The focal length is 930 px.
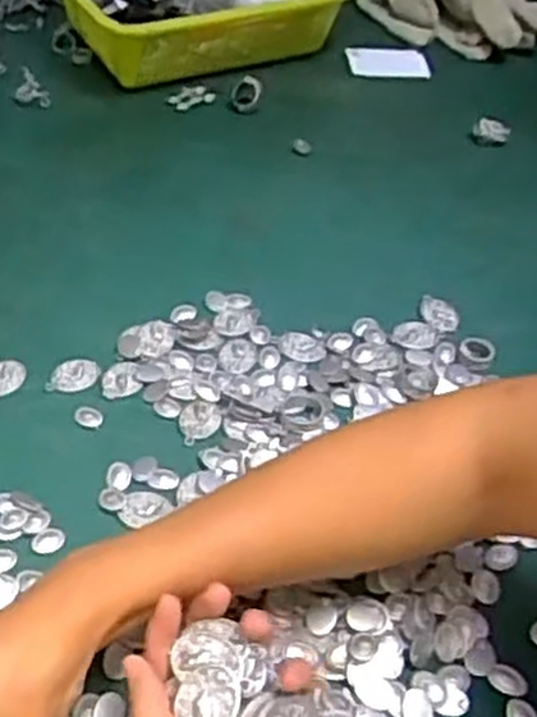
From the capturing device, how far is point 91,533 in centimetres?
50.1

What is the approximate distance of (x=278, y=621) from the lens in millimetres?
474

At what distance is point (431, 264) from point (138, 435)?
28.8cm

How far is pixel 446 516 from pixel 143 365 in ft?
0.80

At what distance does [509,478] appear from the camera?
40.9 centimetres

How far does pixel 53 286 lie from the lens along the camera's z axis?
63.9cm

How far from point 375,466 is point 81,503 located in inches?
7.19

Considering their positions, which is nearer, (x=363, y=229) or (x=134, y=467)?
(x=134, y=467)

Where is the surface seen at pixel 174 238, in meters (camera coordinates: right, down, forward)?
(-0.070, -0.088, 0.684)

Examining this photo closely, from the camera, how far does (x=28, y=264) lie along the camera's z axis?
656 millimetres

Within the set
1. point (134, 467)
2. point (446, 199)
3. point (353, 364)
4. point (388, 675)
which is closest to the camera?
point (388, 675)

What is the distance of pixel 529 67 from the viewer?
93.9 cm

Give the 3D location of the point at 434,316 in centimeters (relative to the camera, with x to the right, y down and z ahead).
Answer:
(11.3, -2.8, 66.1)

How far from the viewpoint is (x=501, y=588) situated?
0.51 meters

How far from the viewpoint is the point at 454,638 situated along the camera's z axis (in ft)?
1.59

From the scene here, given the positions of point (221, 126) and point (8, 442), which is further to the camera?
point (221, 126)

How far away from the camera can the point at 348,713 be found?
437 mm

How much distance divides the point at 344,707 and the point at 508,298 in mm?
361

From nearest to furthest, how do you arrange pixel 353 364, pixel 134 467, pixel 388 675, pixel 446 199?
pixel 388 675
pixel 134 467
pixel 353 364
pixel 446 199

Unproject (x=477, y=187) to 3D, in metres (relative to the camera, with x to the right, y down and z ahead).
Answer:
(0.169, -0.140, 0.795)

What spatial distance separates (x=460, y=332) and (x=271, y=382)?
0.15 meters

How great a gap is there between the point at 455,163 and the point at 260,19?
214mm
